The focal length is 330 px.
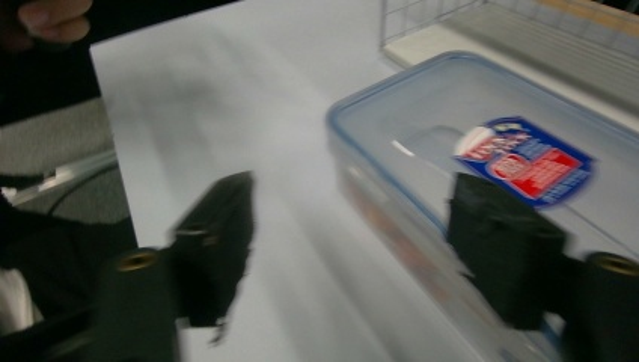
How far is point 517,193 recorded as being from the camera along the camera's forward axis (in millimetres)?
142

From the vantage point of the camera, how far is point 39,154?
1290 millimetres

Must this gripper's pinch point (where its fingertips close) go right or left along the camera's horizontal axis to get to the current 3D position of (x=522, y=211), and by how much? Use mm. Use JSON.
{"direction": "right", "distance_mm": 37}

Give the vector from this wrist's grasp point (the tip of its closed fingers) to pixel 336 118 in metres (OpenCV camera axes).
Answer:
(0.002, -0.043, 0.079)

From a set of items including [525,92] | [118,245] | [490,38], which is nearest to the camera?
[525,92]

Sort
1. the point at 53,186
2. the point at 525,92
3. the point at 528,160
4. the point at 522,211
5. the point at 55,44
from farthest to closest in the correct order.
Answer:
the point at 53,186
the point at 55,44
the point at 525,92
the point at 528,160
the point at 522,211

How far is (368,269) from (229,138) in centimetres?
16.4

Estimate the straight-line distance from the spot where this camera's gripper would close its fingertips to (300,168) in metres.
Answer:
0.147

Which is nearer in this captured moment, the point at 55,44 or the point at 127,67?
the point at 55,44

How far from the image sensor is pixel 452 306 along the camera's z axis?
17.9 centimetres

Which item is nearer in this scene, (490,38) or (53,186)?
(490,38)

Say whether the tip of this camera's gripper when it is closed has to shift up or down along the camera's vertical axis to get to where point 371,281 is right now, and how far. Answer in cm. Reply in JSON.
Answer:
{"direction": "down", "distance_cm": 5.3}

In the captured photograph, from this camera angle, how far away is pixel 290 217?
228 mm

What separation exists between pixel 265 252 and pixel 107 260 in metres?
0.161

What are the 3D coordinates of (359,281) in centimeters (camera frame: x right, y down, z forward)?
(2.4, 6.0, 19.6)

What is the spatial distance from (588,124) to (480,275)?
142 mm

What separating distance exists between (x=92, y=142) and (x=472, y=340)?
1.525 m

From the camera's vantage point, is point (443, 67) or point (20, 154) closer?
point (443, 67)

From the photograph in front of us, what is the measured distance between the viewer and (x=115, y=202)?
1098 mm

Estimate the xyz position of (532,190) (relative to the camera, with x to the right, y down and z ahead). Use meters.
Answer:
(0.094, 0.004, 0.143)

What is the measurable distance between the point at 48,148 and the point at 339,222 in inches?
61.32

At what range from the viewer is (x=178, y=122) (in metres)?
0.303

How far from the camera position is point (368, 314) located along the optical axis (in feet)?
0.601

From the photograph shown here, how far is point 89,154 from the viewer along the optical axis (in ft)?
4.147

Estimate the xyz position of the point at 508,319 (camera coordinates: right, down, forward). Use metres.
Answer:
(0.041, 0.030, 0.071)

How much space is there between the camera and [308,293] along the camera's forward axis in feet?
0.633

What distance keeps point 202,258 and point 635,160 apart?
18.9 centimetres
